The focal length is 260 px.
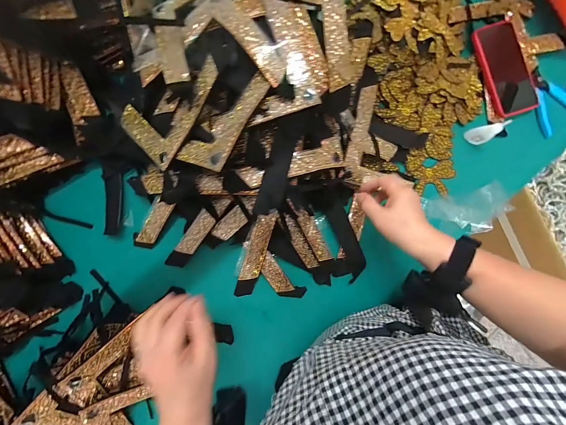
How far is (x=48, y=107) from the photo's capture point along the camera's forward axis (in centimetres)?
37.9

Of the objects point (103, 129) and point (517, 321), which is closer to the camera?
point (517, 321)

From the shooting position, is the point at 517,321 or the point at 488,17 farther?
the point at 488,17

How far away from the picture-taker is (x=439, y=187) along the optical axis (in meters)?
0.475

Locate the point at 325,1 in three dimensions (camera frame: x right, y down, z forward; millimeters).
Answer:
(55, -276, 348)

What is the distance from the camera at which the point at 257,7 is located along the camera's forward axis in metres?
0.333

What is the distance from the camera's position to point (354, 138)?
1.316ft

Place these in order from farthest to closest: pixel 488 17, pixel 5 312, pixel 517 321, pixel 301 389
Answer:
1. pixel 488 17
2. pixel 5 312
3. pixel 517 321
4. pixel 301 389

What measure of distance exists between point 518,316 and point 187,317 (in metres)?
0.338

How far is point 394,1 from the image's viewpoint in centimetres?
45.3

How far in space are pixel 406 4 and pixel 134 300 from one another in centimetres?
67.9

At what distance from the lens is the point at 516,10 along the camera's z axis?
0.488 meters

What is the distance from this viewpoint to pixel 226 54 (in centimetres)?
32.3

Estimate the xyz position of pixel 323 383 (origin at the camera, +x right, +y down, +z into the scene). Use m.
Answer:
(0.030, 0.126, 0.195)

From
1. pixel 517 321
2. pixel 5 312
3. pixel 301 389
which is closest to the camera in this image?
pixel 301 389

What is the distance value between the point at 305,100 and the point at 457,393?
31.0cm

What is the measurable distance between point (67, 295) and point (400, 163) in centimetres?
60.6

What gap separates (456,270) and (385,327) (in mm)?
109

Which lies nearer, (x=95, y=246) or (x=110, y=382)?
(x=110, y=382)

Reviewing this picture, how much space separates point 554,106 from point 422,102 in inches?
9.65

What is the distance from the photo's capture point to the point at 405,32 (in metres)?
0.454

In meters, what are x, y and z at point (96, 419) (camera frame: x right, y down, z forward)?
(-0.256, 0.283, 0.363)

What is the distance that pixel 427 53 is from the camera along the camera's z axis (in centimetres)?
47.7
